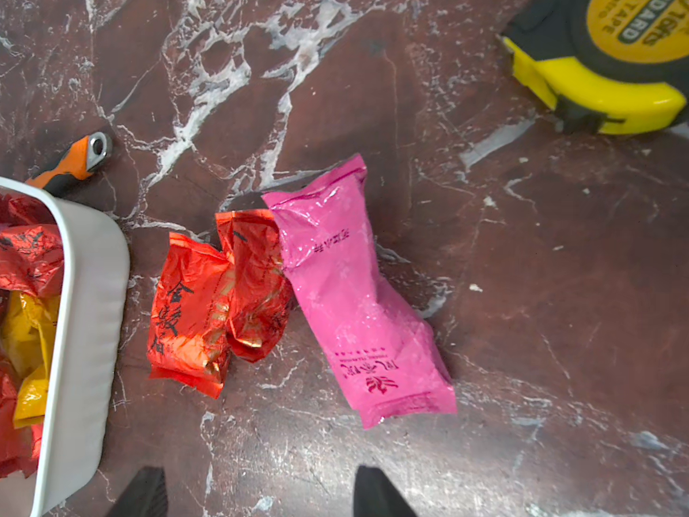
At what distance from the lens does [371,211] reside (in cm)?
22.9

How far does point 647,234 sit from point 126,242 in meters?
0.303

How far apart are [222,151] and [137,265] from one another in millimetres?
110

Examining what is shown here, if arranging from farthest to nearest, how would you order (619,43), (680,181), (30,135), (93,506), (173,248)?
(30,135) > (93,506) > (173,248) > (680,181) > (619,43)

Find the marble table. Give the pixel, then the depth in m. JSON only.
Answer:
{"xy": [550, 343], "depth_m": 0.206}

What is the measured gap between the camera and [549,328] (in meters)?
0.206

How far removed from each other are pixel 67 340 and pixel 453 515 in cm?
24.5

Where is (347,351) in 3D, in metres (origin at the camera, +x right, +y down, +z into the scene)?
(0.000, 0.043, 0.196)

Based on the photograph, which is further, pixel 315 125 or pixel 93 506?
pixel 93 506

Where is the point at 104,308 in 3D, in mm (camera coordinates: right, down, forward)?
(-175, 34, 252)

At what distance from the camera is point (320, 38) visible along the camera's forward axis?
237 millimetres

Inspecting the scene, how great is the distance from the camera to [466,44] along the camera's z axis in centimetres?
21.6

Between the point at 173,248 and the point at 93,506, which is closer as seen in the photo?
the point at 173,248

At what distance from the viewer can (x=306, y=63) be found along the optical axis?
239 millimetres

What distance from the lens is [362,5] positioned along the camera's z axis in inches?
9.05

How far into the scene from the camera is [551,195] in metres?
0.206

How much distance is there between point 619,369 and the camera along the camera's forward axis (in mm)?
199
